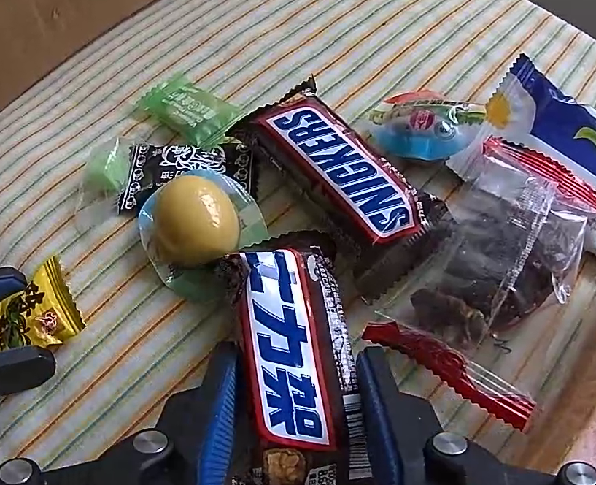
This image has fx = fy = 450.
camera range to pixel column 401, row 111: 148 millimetres
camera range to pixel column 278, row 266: 119 millimetres
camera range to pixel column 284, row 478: 95 millimetres
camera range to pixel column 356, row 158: 135 millimetres
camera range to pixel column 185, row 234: 130 millimetres
